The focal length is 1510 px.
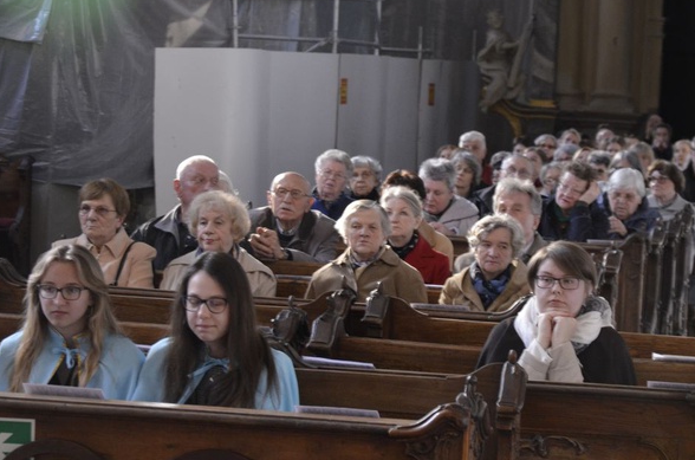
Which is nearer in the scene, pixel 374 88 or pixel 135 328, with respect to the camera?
pixel 135 328

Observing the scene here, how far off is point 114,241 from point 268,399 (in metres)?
2.51

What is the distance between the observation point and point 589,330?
4740 millimetres

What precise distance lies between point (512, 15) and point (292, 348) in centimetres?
1243

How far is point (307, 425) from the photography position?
139 inches

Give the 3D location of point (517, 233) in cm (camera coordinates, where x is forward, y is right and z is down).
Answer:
(615, 69, 1)

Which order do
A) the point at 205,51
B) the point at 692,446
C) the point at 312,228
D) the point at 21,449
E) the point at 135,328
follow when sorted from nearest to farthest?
the point at 21,449, the point at 692,446, the point at 135,328, the point at 312,228, the point at 205,51

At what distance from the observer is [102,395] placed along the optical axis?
12.7 feet

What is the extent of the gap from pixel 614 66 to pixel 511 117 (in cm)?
176

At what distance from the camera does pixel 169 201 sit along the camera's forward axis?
36.9ft

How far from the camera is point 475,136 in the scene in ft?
40.0

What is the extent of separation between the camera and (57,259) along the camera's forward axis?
4.33 meters

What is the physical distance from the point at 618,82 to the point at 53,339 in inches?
565

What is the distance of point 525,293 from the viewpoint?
619 cm

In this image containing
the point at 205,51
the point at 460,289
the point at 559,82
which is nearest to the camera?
the point at 460,289

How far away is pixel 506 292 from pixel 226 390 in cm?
234

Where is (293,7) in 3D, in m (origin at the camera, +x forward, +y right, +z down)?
(11.81, -0.42, -1.74)

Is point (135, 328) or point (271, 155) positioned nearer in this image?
point (135, 328)

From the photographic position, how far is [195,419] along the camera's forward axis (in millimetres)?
3573

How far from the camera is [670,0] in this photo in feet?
62.2

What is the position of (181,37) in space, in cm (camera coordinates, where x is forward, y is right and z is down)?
(1170, -129, -149)

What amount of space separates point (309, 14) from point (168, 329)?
715 cm

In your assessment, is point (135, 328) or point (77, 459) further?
point (135, 328)
